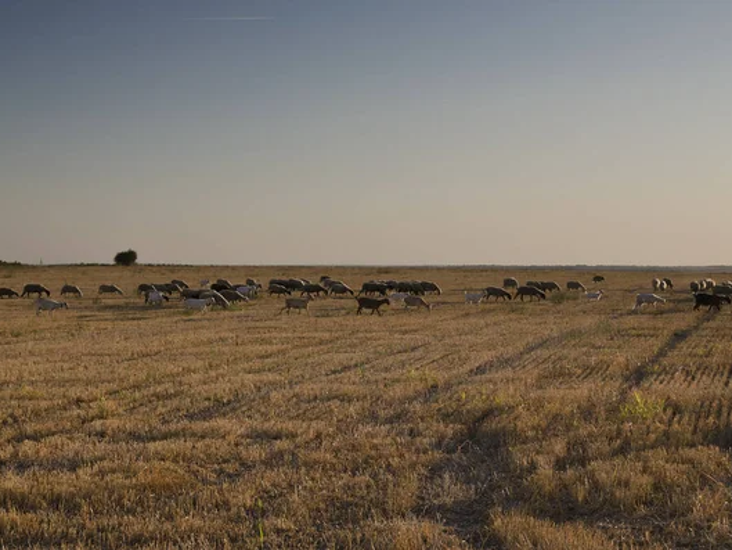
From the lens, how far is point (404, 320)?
99.1 feet

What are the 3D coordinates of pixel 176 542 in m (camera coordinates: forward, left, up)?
(6.71, 1.89, -2.67)

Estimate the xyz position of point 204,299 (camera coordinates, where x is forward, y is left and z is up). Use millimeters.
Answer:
(35626, 8583, -1327)

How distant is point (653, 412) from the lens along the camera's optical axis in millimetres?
11246

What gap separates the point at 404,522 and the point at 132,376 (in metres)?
10.6

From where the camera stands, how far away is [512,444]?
993 centimetres

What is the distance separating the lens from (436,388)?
14.4 meters

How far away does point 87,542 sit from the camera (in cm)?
670

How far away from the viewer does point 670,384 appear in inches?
558

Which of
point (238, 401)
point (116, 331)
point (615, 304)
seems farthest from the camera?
point (615, 304)

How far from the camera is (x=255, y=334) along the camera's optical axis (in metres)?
24.5

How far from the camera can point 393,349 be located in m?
20.7

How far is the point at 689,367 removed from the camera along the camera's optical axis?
16.5 m

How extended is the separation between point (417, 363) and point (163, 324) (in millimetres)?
14472

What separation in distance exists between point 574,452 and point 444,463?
1.86 meters

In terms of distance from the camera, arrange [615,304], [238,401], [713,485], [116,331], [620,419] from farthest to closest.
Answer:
[615,304] → [116,331] → [238,401] → [620,419] → [713,485]

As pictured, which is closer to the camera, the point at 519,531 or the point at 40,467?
the point at 519,531

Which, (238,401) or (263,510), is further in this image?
(238,401)

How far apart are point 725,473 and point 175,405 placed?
367 inches

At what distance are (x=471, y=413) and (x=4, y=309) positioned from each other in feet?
107

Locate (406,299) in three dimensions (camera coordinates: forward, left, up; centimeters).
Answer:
(3711, -222, -138)

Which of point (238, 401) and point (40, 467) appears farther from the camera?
point (238, 401)

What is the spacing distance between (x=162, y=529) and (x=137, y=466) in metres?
2.14
